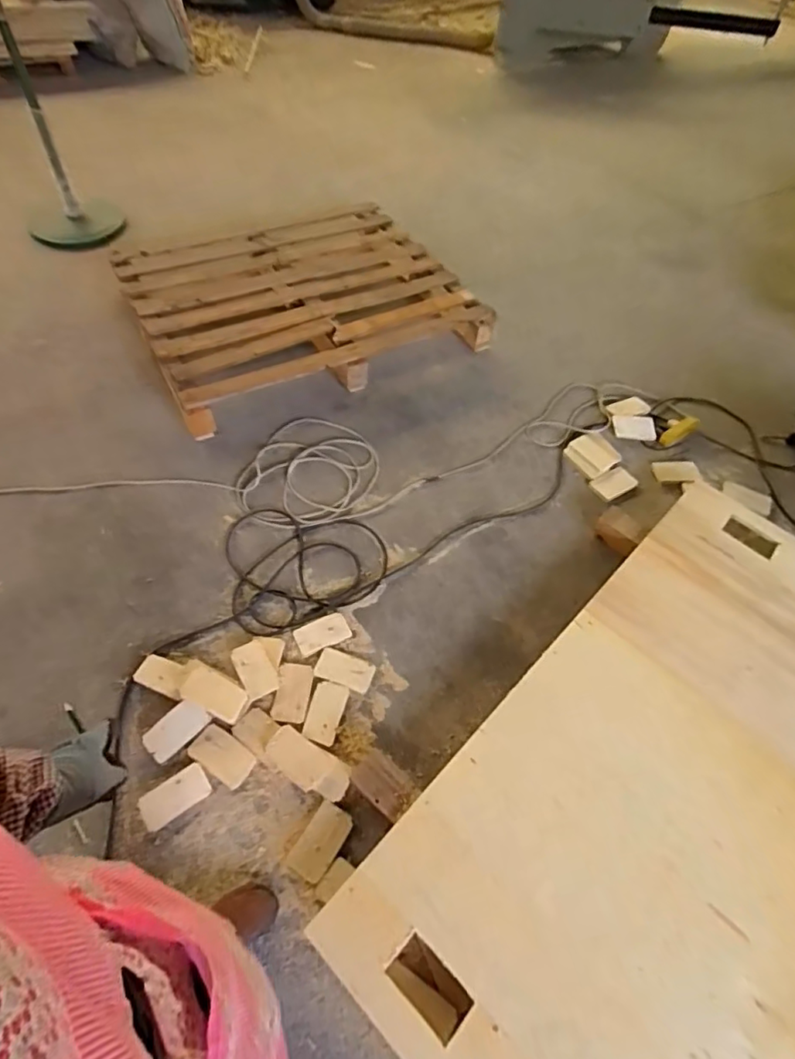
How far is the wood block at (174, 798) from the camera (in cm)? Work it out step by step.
Opposite edges: (141, 819), (207, 776)
Physical size ≈ 17.1 cm
Apparent size = √((207 - 141)² + (819 - 776)²) = 79 px
Focal length ≈ 560 px
Distance = focal length · physical size / apparent size = 560 · 17.1 / 79 = 121.2 cm
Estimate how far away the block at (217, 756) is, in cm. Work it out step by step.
Opposite edges: (198, 735), (248, 778)
Physical size ≈ 14.8 cm
Apparent size = √((248 - 198)² + (778 - 735)²) = 66 px
Distance = focal length · physical size / apparent size = 560 · 14.8 / 66 = 125.6 cm
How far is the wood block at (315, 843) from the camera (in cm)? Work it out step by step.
Opposite edges: (341, 809), (296, 877)
Physical size ≈ 17.4 cm
Apparent size = √((341 - 296)² + (877 - 809)²) = 82 px
Distance = focal length · physical size / apparent size = 560 · 17.4 / 82 = 118.8 cm
